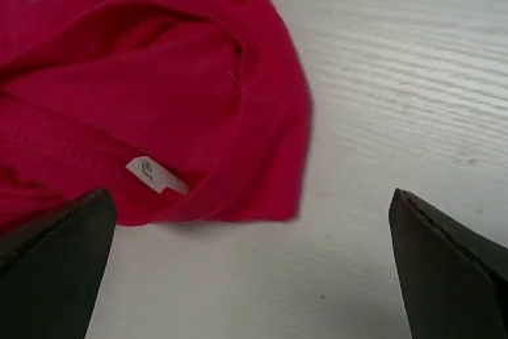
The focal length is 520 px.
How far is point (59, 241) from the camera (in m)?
0.111
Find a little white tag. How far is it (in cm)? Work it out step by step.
Location: (148, 171)
Opposite edges: (132, 159), (176, 192)
Size in the image = sqrt((176 - 132)^2 + (192 - 159)^2) = 55 px
Real size: about 2.8 cm
Distance from the camera = focal length * real size / size in the image = 520 * 2.8 / 55 = 26.5 cm
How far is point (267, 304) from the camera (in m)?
0.283
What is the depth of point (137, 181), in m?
0.269
